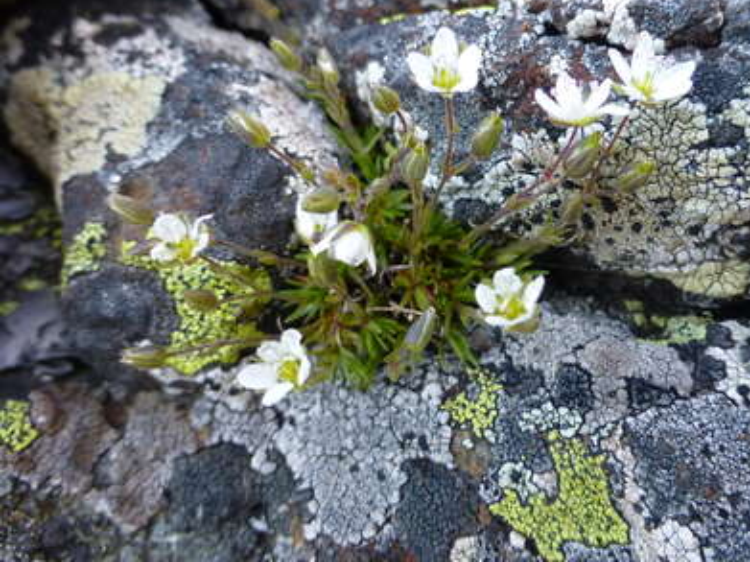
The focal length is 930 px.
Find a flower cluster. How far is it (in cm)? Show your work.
Pixel: (394, 210)
Edge pixels: (129, 353), (693, 71)
Size in the image = √((693 - 129)² + (353 - 71)²) = 631 px
Real size ≈ 7.9 cm
Depth = focal length · real size / size in the image = 930 · 7.9 / 631 = 11.6 cm
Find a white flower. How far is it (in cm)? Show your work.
Pixel: (578, 102)
Edge pixels: (536, 100), (628, 108)
Size in the image = √((628 - 536)² + (108 - 100)²) = 92 px
Real size ≈ 1.0 cm
Depth = focal length · real size / size in the image = 930 · 1.0 / 92 = 10.1 cm
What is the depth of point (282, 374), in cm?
10.8
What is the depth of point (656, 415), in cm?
10.9
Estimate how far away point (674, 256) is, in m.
0.116
